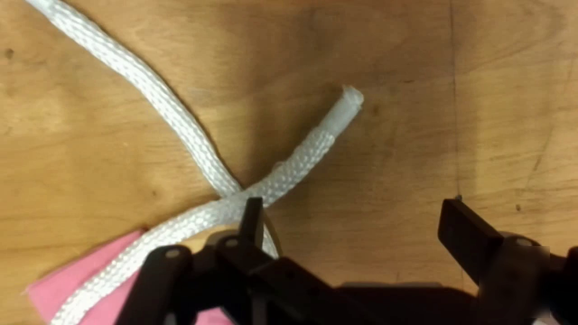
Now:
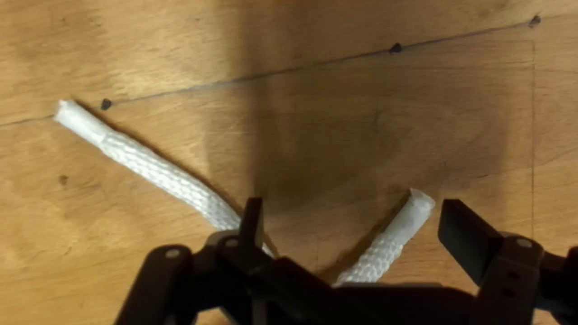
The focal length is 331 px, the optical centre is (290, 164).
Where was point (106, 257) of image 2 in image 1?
[46, 141]
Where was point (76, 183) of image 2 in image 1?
[22, 59]
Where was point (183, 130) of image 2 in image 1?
[130, 13]
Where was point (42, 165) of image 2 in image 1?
out of view
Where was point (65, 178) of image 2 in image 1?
[11, 51]
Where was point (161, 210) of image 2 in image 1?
[105, 93]
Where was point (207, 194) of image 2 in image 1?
[149, 73]
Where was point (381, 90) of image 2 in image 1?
out of view
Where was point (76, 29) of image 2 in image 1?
out of view
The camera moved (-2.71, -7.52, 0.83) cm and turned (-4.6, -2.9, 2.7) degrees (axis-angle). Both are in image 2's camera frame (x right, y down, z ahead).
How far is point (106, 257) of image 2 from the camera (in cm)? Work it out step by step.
Same point in image 1: (46, 141)
Lens distortion: small
Corrected for the turn = (46, 141) rotated by (4.6, 2.9, -2.7) degrees = (68, 126)
Parallax in y = 126 - 257 = -131 px
Pixels from centre = 126 - 164 = -38 px
Depth = (focal length * move down - pixels from centre * move ahead) / parallax = (331 * (-7.52) - (-38) * 0.83) / (-131) = (-2489.12 - (-31.54)) / (-131) = -2457.58 / (-131) = 18.8 cm
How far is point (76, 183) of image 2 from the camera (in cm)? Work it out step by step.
Same point in image 1: (22, 59)
Lens distortion: small
Corrected for the turn = (22, 59) rotated by (4.6, 2.9, -2.7) degrees = (37, 46)
Parallax in y = 46 - 183 = -137 px
Pixels from centre = 46 - 164 = -118 px
Depth = (focal length * move down - pixels from centre * move ahead) / parallax = (331 * (-7.52) - (-118) * 0.83) / (-137) = (-2489.12 - (-97.94)) / (-137) = -2391.18 / (-137) = 17.5 cm
